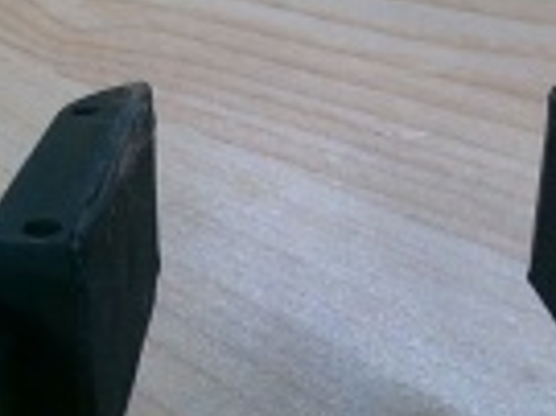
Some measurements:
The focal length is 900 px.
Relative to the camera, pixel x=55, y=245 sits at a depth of 0.07 m.
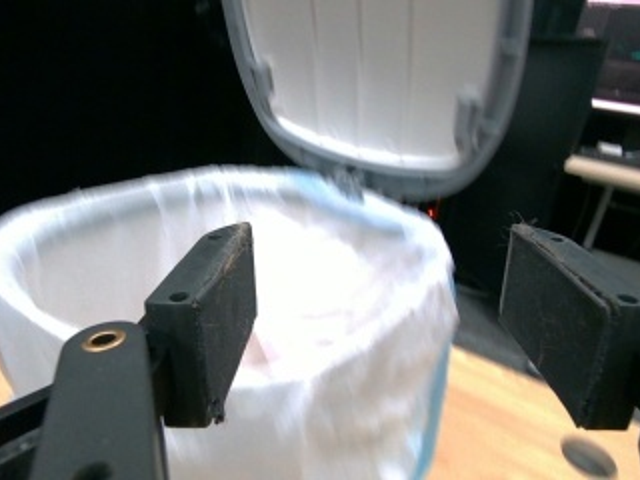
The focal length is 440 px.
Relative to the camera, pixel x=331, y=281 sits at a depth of 0.31 m.
